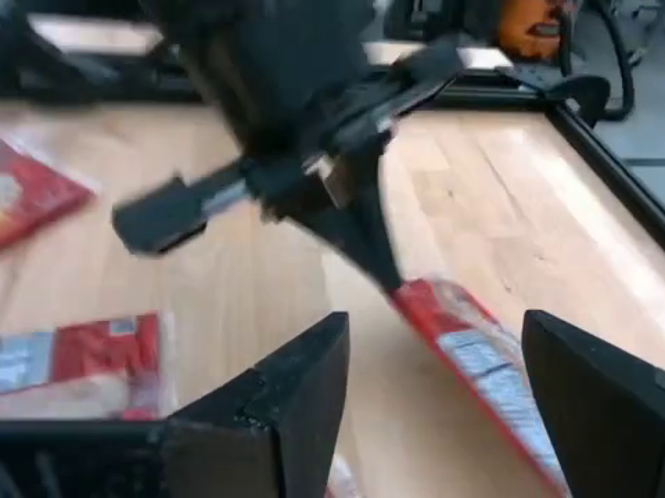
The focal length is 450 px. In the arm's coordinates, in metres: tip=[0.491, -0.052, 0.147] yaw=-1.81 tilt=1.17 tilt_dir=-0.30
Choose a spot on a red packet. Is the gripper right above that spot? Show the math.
Red packet: at (11, 194)
Where the gripper would land: below the picture
Offset right in the picture ≈ -0.253 m
Offset up in the picture ≈ 0.178 m
Picture right, in the arm's axes = (cos(yaw), sin(yaw)) = (cos(-1.81), sin(-1.81)) = (-0.237, -0.972)
Picture up, in the arm's axes = (-sin(yaw), cos(yaw)) = (0.972, -0.237)
Move = offset right · picture right + offset up · picture up = -0.253 · (-0.237, -0.972) + 0.178 · (0.972, -0.237) = (0.233, 0.204) m
New position = tip + move = (0.491, -0.052) + (0.233, 0.204) = (0.724, 0.152) m
Length of the move = √(0.233² + 0.204²) = 0.310 m
Lined up (within 0.02 m)? 0.310 ≥ 0.02, so no
